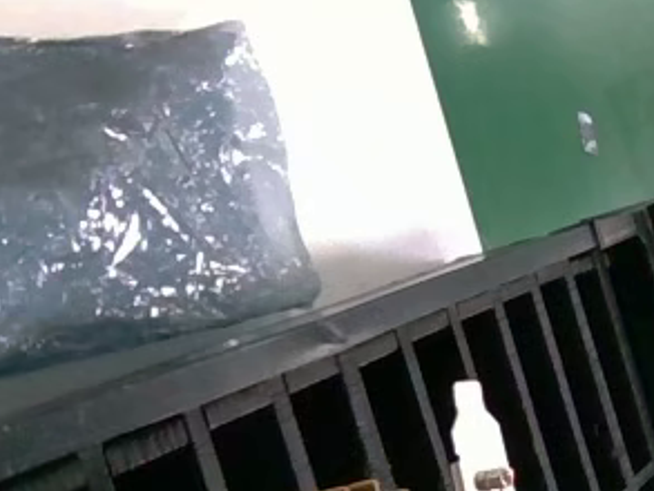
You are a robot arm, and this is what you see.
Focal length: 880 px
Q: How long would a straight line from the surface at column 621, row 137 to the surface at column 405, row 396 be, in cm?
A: Straight line: 216.0 cm.
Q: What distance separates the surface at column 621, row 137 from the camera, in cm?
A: It's 233.3 cm away.
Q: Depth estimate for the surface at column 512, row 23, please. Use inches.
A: It's roughly 81.2 in from the lens.
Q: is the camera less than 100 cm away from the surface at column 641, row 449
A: Yep
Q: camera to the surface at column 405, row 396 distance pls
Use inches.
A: The depth is 13.9 in.
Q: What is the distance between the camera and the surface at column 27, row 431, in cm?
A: It's 23.9 cm away.
